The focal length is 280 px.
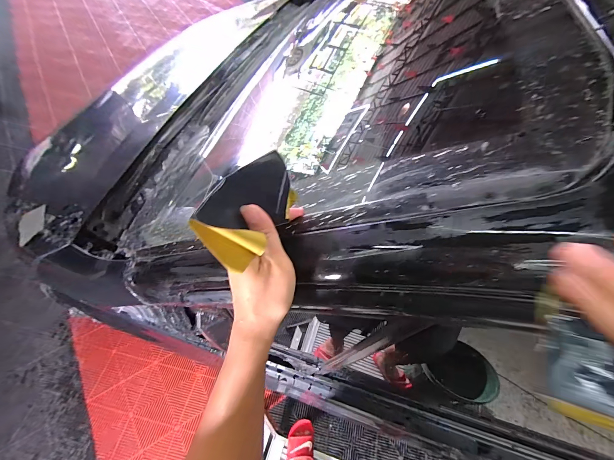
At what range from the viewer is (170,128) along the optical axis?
3.037 ft

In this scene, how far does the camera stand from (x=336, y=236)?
265 mm

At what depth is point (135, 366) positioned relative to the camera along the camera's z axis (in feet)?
5.737

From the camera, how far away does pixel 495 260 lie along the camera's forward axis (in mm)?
199

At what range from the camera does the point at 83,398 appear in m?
1.702

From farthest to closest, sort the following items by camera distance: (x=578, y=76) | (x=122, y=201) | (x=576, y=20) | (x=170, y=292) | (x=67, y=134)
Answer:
1. (x=67, y=134)
2. (x=122, y=201)
3. (x=170, y=292)
4. (x=576, y=20)
5. (x=578, y=76)

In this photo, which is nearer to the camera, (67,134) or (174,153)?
(174,153)

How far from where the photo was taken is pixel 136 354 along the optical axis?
1.771 meters

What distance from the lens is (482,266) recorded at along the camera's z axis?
0.672ft

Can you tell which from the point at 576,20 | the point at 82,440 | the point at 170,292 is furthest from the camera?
the point at 82,440

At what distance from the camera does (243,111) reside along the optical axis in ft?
3.541

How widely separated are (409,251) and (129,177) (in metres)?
0.934

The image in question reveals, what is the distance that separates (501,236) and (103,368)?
2.241m

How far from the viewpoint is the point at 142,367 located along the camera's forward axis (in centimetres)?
175.0

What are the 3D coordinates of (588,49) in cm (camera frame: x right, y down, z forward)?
(24.0, -15.5, 23.6)

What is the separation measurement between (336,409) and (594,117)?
135.1cm

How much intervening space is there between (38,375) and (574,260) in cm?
259.5

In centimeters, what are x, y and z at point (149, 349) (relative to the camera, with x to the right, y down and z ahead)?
(-101.0, 76.7, 177.7)

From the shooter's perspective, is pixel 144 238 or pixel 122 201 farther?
pixel 122 201

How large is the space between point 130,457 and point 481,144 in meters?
2.257

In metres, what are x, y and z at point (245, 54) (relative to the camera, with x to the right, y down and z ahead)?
(-0.271, -0.771, 1.213)

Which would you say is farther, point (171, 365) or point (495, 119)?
point (171, 365)

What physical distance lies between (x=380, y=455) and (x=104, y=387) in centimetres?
167.6
